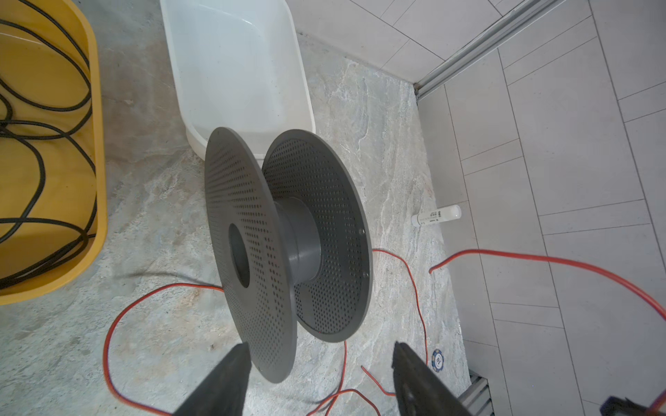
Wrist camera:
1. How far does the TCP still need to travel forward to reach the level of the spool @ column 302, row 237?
10.9 cm
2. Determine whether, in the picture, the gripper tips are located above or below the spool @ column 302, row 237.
below
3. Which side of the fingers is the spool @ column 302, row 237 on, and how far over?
1.4 cm to the left
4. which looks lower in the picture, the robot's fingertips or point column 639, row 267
the robot's fingertips
